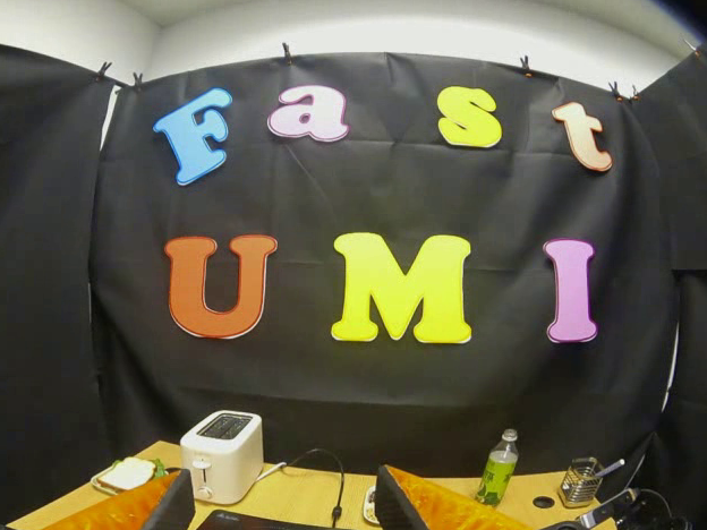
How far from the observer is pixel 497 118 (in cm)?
93.0

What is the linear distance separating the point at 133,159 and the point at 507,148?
109.3 centimetres

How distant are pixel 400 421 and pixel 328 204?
0.63 m

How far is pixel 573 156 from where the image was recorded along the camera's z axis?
90.3 cm

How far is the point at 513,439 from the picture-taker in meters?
0.56

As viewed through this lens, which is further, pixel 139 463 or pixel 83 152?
pixel 83 152

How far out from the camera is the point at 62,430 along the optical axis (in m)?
0.63

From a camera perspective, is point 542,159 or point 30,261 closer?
point 30,261

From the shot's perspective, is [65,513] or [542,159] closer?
[65,513]

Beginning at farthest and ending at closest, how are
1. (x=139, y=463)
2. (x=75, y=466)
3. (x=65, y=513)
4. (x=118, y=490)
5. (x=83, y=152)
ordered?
1. (x=83, y=152)
2. (x=75, y=466)
3. (x=139, y=463)
4. (x=118, y=490)
5. (x=65, y=513)

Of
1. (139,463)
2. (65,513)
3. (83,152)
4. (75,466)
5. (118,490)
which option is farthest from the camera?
(83,152)

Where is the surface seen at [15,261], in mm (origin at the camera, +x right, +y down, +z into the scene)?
(-833, -58, 617)

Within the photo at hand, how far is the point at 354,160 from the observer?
3.024ft

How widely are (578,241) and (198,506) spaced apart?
113.8 centimetres

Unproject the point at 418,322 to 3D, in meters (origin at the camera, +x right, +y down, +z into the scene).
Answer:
(0.159, 0.151, 0.853)

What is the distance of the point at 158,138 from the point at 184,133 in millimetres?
87

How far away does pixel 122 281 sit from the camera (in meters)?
0.86

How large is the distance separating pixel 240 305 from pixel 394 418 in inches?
19.45

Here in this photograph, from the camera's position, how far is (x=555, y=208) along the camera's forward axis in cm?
88.8

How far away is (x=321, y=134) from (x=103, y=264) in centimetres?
74.3

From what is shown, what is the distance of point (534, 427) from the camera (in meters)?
0.78

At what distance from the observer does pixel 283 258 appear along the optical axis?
2.907ft

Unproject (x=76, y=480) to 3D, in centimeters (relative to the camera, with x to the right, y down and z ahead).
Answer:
(-75.8, 65.9, 60.9)
